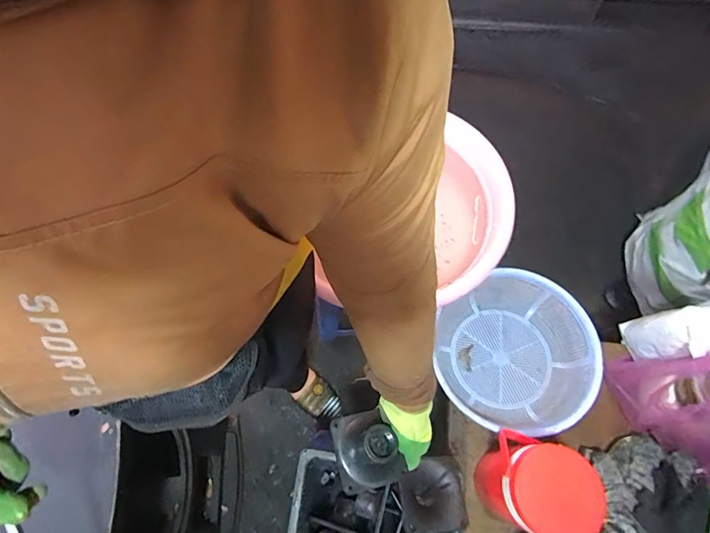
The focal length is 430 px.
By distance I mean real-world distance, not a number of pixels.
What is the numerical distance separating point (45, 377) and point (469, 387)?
657 millimetres

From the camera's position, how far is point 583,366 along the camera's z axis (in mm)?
702

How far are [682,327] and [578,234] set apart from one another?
928mm

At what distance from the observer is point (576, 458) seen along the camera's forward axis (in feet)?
1.677

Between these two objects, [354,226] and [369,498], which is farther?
[369,498]

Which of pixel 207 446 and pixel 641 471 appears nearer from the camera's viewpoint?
pixel 641 471

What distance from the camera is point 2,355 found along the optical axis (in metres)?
0.175

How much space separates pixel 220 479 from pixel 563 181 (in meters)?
1.528

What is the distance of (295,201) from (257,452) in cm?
110.9

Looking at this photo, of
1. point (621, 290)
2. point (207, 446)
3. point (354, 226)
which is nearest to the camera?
point (354, 226)

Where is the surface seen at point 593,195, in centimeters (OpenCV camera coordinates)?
(85.0, -25.1, 152.2)

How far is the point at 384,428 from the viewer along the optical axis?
0.548 metres

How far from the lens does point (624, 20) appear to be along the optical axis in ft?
5.108

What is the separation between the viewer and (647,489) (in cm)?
61.3

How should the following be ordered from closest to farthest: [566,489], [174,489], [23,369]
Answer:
[23,369] < [566,489] < [174,489]

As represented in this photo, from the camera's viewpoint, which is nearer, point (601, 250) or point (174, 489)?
point (174, 489)

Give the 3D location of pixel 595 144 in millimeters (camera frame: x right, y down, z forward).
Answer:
(896, -454, 1592)

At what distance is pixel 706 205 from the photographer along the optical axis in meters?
0.841

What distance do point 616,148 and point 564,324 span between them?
1.124 m

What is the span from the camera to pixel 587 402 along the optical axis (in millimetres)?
654

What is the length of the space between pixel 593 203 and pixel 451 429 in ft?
3.776

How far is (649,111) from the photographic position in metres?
1.539

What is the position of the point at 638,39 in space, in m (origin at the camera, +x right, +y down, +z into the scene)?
(1.050, -0.839, 1.584)
